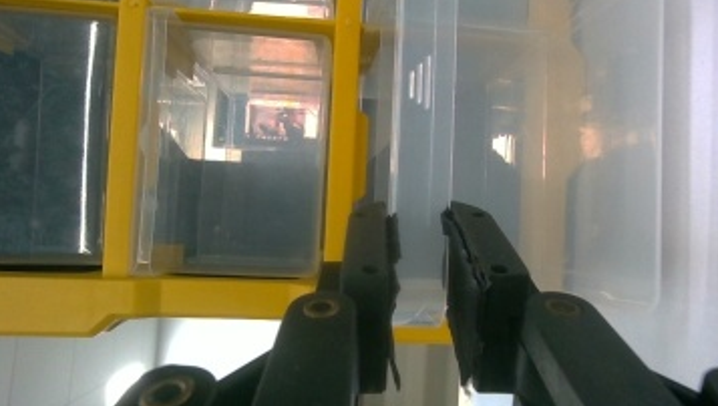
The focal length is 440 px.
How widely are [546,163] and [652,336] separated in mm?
77

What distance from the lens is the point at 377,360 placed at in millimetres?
73

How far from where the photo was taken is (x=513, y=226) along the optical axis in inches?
7.43

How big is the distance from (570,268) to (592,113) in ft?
0.223

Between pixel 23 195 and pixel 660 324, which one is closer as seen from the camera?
pixel 660 324

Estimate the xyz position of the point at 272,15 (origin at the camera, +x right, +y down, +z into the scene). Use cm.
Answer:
(-3.9, -8.5, 19.9)

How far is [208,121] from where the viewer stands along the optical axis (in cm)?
20.2

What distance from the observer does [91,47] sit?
7.68 inches

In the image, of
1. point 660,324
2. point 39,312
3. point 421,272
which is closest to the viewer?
point 421,272

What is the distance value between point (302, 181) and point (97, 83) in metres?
0.099

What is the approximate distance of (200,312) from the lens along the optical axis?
0.606ft

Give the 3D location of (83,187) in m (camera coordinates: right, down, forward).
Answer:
(-0.120, -0.007, 0.192)

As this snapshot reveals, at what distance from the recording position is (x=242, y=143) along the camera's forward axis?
203 mm

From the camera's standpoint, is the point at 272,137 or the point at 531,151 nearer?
the point at 531,151

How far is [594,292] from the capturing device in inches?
7.02

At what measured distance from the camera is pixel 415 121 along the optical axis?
3.54 inches

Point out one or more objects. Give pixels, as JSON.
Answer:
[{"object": "clear plastic drawer", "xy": [511, 141]}]
